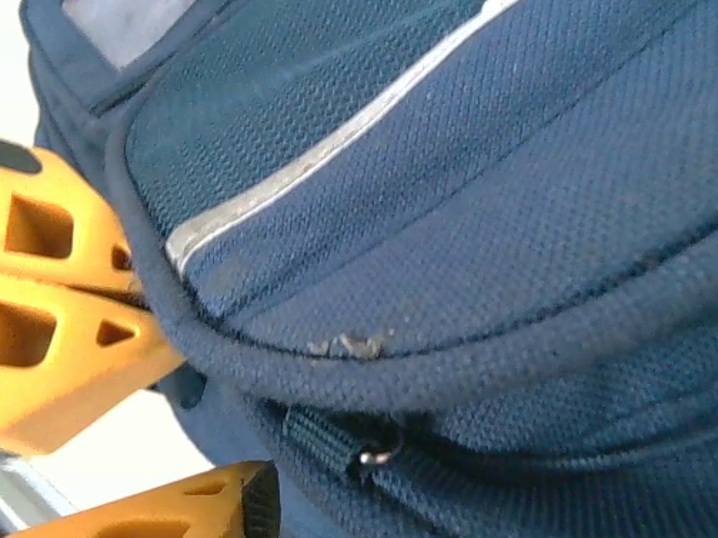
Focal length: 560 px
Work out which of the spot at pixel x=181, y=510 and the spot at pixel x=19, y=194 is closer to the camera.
the spot at pixel x=181, y=510
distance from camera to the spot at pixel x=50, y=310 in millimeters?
94 mm
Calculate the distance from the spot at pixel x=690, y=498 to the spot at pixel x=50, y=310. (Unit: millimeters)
99 mm
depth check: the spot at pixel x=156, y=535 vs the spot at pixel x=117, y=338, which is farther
the spot at pixel x=117, y=338
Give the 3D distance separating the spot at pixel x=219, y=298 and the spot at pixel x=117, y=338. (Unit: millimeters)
31 mm
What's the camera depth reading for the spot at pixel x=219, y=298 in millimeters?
82 mm
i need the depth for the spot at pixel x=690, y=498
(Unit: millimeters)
68 mm
